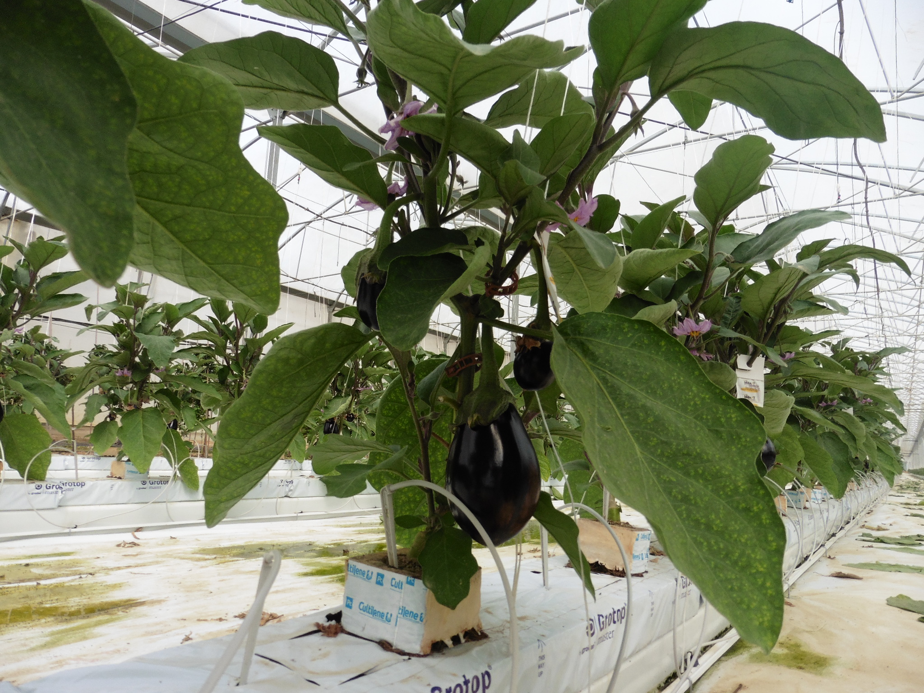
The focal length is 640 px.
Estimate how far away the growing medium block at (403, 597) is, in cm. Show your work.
Edge pixels: (343, 600), (481, 624)
True size ≈ 14.4 cm
Size in the image = √((481 - 343)² + (624 - 600)²) = 140 px
Distance = focal length · true size / size in the image = 640 · 14.4 / 140 = 65.8 cm
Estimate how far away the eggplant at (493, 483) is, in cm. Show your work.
Edge pixels: (510, 404), (510, 538)
True size ≈ 12.9 cm
Size in the image = 538 - 404 = 134 px
Distance = focal length · true size / size in the image = 640 · 12.9 / 134 = 61.6 cm
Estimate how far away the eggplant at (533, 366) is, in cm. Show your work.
Edge pixels: (533, 337), (533, 390)
True size ≈ 5.8 cm
Size in the image = 390 - 337 = 53 px
Distance = focal length · true size / size in the image = 640 · 5.8 / 53 = 70.0 cm
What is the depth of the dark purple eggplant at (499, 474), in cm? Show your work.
Edge pixels: (510, 404), (509, 538)
True size ≈ 12.9 cm
Size in the image = √((510 - 509)² + (538 - 404)²) = 134 px
Distance = focal length · true size / size in the image = 640 · 12.9 / 134 = 61.6 cm
